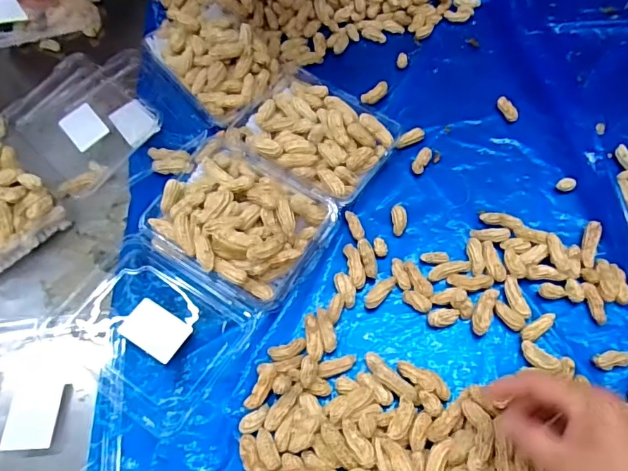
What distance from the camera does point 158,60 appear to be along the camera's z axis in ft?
1.99

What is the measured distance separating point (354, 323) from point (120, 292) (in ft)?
0.78

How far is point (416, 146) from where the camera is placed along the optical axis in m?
0.57

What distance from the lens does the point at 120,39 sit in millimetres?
785

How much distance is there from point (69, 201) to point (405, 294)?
372mm

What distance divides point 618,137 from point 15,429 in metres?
0.71

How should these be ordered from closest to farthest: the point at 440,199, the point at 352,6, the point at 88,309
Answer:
the point at 88,309 → the point at 440,199 → the point at 352,6

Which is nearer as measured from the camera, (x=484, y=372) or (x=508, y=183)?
(x=484, y=372)

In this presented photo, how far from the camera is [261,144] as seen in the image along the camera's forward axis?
0.52 m

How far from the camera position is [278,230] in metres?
0.47

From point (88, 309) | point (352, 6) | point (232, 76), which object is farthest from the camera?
point (352, 6)

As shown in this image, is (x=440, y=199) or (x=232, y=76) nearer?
(x=440, y=199)

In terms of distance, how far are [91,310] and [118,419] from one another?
0.346 ft

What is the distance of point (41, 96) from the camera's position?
0.60 m

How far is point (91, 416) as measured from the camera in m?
0.44

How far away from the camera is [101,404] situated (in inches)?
17.36

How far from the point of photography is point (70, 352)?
466 millimetres

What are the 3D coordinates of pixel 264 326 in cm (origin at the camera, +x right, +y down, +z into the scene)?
(-4.7, 8.8, 46.3)

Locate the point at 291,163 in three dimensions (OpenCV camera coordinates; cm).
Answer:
(-2.4, -7.8, 51.7)

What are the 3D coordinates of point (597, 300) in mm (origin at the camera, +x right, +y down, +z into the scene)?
(282, 64, 451)

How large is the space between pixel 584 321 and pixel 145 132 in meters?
0.52

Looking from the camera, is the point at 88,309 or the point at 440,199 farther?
the point at 440,199

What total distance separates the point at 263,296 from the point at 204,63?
31.3cm
